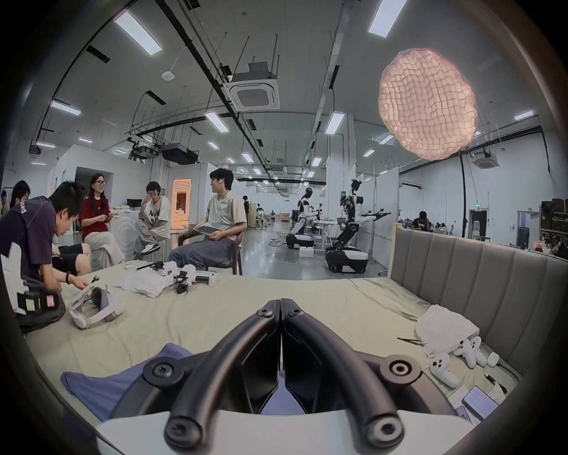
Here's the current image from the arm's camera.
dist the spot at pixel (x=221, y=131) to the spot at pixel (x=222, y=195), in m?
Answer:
My estimate is 4.18 metres.
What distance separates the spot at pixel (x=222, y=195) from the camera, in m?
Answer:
It's roughly 1.52 metres from the lens.
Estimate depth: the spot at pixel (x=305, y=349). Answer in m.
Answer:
The depth is 0.07 metres.
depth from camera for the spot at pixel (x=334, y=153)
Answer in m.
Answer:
It's 5.73 metres away.
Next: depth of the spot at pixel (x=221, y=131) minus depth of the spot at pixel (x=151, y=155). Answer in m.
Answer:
Approximately -1.01 metres.
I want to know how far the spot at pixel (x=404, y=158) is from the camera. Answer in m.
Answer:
Around 6.27 metres.
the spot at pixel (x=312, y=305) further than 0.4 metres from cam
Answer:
yes
